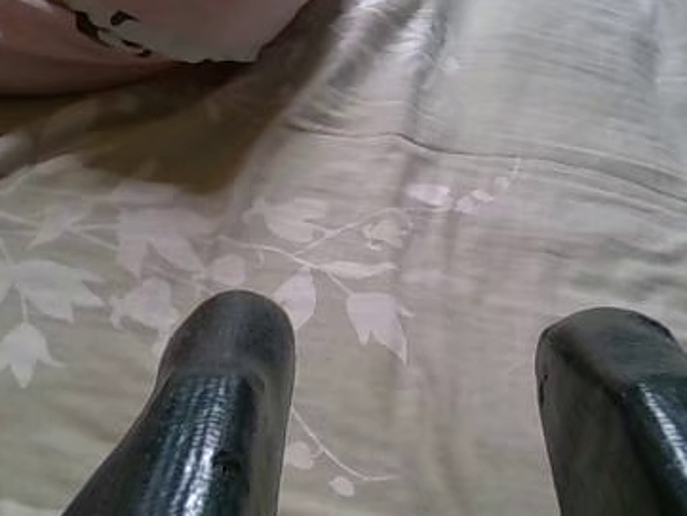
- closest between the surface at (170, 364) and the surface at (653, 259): the surface at (170, 364)
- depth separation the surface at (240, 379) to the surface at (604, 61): 18.3 inches
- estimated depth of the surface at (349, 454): 13.2 inches
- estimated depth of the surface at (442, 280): 15.9 inches
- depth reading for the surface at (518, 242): 16.9 inches
